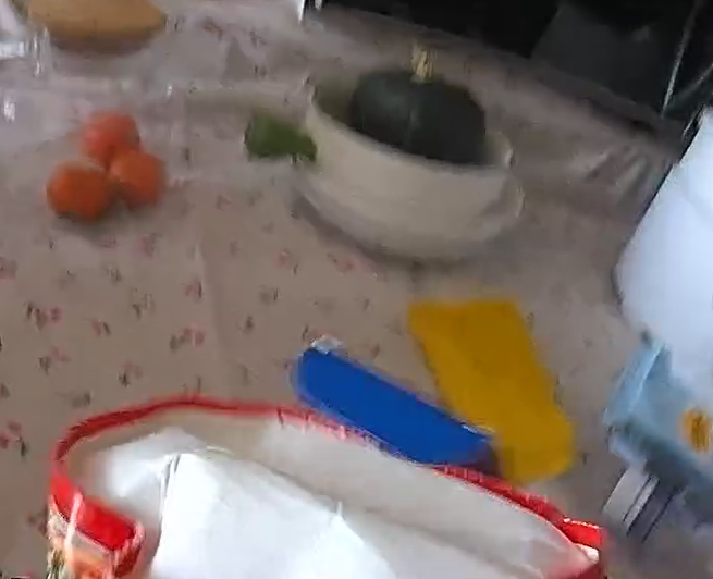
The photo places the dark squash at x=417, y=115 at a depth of 0.449 m.
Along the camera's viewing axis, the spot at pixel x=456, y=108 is 0.462 m out.
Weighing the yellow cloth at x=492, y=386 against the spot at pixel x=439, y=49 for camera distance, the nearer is the yellow cloth at x=492, y=386.
